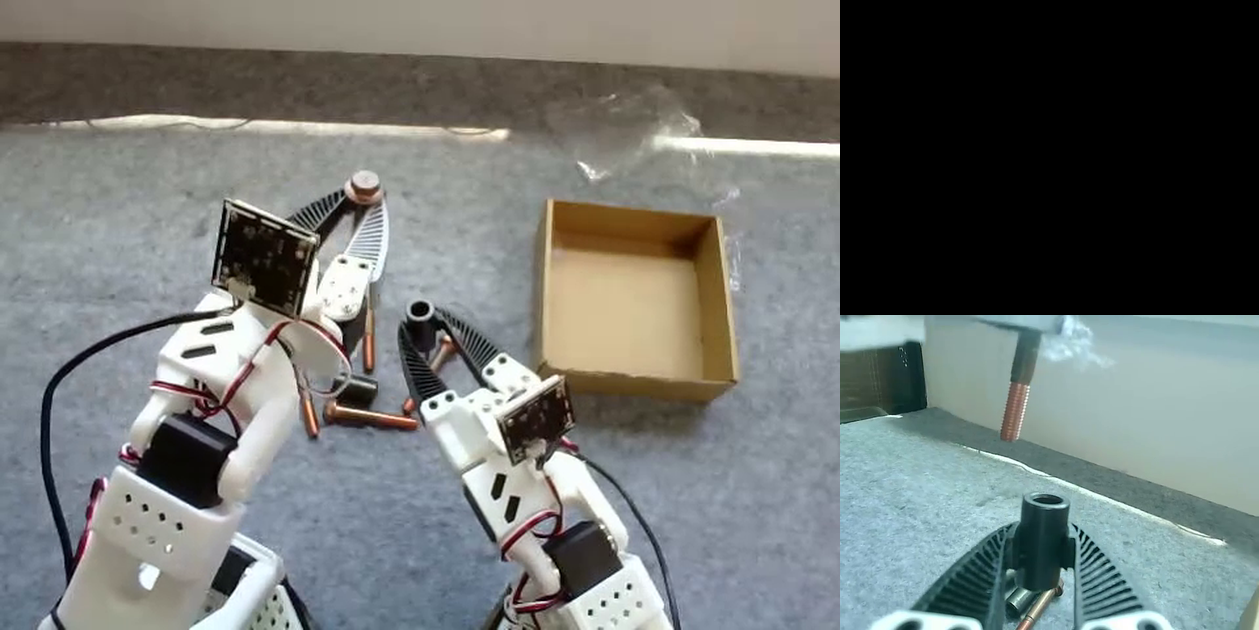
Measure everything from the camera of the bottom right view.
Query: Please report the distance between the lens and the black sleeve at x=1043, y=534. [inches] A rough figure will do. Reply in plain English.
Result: The z-distance from the camera to the black sleeve at x=1043, y=534 is 4 inches.
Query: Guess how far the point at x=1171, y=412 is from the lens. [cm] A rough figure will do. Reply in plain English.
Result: The distance between the lens and the point at x=1171, y=412 is 44 centimeters.
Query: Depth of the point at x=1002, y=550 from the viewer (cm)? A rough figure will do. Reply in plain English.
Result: From the lens, the point at x=1002, y=550 is about 10 centimeters away.
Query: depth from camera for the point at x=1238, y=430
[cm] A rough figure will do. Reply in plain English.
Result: From the lens, the point at x=1238, y=430 is about 40 centimeters away.
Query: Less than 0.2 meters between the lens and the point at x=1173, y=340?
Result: No.
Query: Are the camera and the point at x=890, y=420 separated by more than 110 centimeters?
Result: No.
